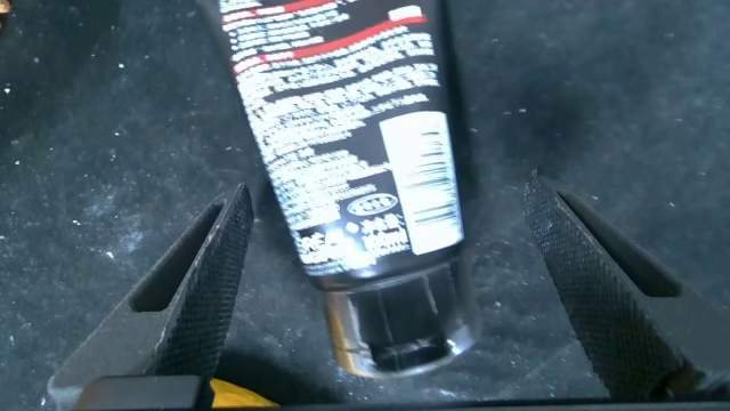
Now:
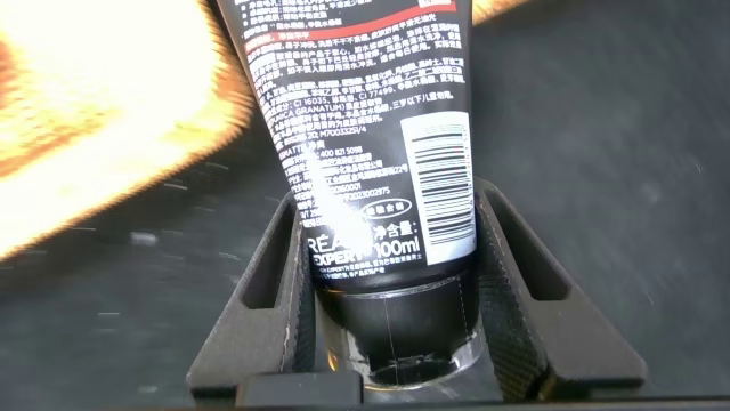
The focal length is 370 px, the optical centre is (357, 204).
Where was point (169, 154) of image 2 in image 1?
out of view
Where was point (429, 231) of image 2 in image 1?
moved
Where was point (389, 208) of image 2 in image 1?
moved
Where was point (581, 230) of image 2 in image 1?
[639, 66]
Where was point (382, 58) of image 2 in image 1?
moved
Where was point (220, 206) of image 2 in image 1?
[35, 151]
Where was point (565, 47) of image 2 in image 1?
out of view
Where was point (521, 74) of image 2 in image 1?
out of view
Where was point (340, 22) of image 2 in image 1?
moved
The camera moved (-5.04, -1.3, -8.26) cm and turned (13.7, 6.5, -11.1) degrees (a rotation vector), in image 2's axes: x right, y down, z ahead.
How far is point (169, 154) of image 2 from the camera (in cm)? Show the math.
Same point in image 1: out of view, so can't triangulate
Depth ≈ 18.0 cm
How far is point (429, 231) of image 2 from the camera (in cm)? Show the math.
Same point in image 1: it moved, so can't triangulate
Depth ≈ 9.1 cm
